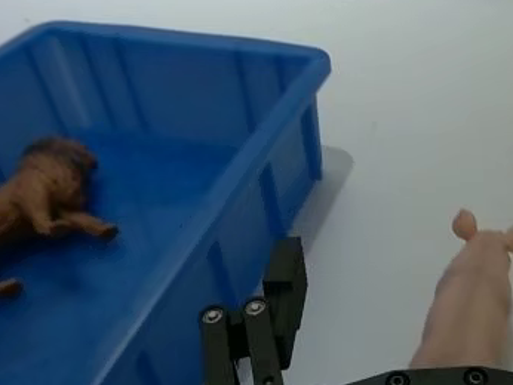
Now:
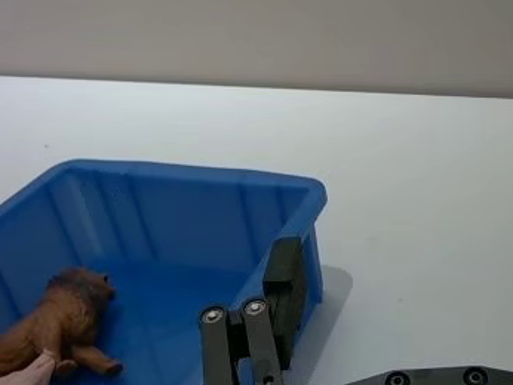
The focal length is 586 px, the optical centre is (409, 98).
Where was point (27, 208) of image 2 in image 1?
[5, 65]
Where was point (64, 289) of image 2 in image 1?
[45, 155]
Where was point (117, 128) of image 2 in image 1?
[101, 0]
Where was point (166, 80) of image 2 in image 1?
out of view
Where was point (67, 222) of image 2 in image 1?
[50, 86]
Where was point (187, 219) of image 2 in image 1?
[179, 89]
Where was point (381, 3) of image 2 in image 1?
out of view
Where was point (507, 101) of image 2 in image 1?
out of view
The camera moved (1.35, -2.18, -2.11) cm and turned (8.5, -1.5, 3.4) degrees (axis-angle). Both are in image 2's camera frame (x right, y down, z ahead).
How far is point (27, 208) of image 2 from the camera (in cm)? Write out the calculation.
In image 1: (5, 65)
Lens distortion: too large to triangulate
Depth by eye ≈ 32.9 cm
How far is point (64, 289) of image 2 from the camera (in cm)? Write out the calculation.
In image 1: (45, 155)
Lens distortion: too large to triangulate
Depth by eye ≈ 30.9 cm
